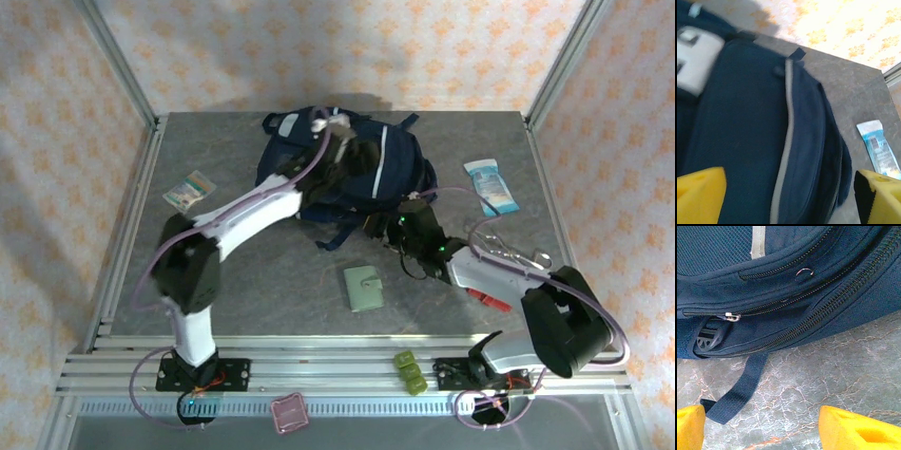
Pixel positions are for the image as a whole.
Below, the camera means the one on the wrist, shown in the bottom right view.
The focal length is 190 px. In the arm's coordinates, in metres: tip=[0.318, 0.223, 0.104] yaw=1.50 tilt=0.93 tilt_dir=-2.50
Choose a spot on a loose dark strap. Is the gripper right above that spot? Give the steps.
Loose dark strap: at (737, 393)
Going straight down, the gripper lands at: (831, 400)
Error right in the picture ≈ -0.101 m
Error up in the picture ≈ 0.002 m
Picture right, in the arm's axes = (cos(yaw), sin(yaw)) = (cos(1.50), sin(1.50)) = (0.071, 0.997)
Picture up, in the arm's axes = (-sin(yaw), cos(yaw)) = (-0.997, 0.071)
Move = error right × picture right + error up × picture up = -0.101 × (0.071, 0.997) + 0.002 × (-0.997, 0.071) = (-0.009, -0.101) m
New position = tip + move = (0.318, 0.223) + (-0.009, -0.101) = (0.309, 0.122) m
Length of the move = √((-0.009)² + (-0.101)²) = 0.101 m
Lined up (within 0.02 m)? 0.101 ≥ 0.02, so no
